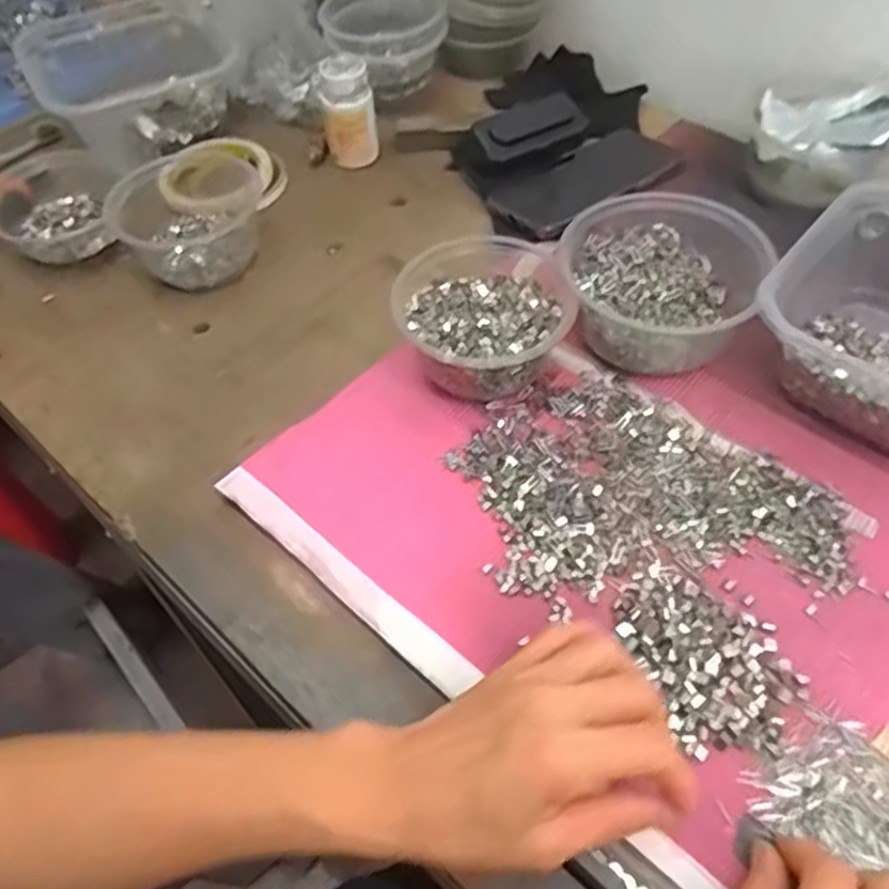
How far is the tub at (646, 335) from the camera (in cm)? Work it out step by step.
Opposite edges: (557, 257), (777, 257)
Physical span ≈ 15.0 cm
Span in the image = 777 - 557 = 220 px
Focal length ≈ 780 px
Distance = focal length × physical span / span in the image = 780 × 15.0 / 220 = 53.2 cm
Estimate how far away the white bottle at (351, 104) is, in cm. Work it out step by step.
Opposite edges: (337, 54), (359, 169)
Physical span ≈ 10.2 cm
Span in the image = √((359 - 337)² + (169 - 54)²) = 117 px
Distance = focal length × physical span / span in the image = 780 × 10.2 / 117 = 68.0 cm
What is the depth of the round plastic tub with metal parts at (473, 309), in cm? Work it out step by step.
Opposite edges: (391, 311), (578, 311)
Physical span ≈ 12.5 cm
Span in the image = 578 - 391 = 187 px
Distance = focal length × physical span / span in the image = 780 × 12.5 / 187 = 52.1 cm
